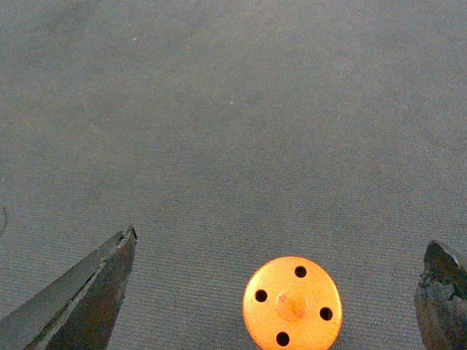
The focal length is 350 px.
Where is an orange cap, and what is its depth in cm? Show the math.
Pixel: (291, 304)
Endpoints: (243, 309), (341, 309)
Span in pixels = 341 - 243 = 98 px
True span ≈ 4.3 cm
Distance = focal length × true span / span in pixels = 350 × 4.3 / 98 = 15.4 cm
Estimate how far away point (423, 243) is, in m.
0.248
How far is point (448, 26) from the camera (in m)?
0.408
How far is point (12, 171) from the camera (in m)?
0.329
